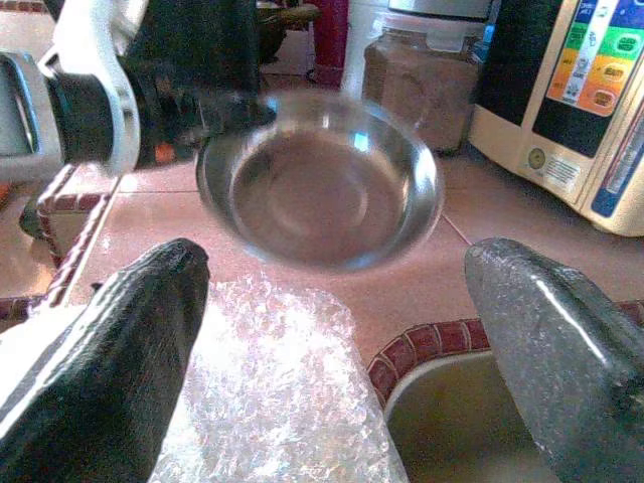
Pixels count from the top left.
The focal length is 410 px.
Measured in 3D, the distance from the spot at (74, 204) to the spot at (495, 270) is 0.36 metres.
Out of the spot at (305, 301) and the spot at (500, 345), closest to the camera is the spot at (500, 345).
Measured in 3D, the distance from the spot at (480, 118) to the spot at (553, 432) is 0.43 metres.
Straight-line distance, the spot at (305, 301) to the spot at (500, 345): 0.13 metres.
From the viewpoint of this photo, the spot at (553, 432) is 0.07 metres away.
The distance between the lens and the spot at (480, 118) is 0.45 metres.
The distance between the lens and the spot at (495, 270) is 0.09 metres.
